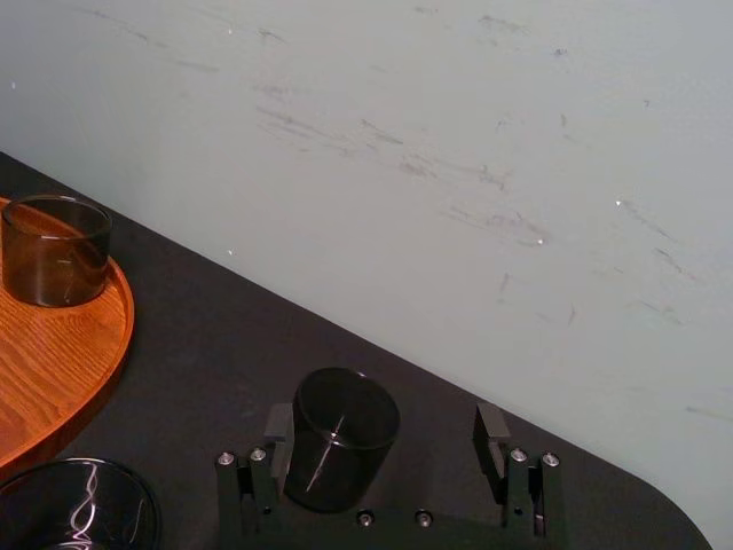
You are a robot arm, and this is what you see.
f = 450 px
> Camera distance of the surface at (554, 306), in metres?
0.406
> Would you say the surface at (133, 117) is behind the surface at (41, 471), depth-wise, from the camera's view? (Y/N)
Y
> Given the surface at (17, 306) and the surface at (91, 136), return the one farther from the camera.
surface at (91, 136)
> distance the surface at (91, 136) and the surface at (554, 306)
In metres, please.
0.509
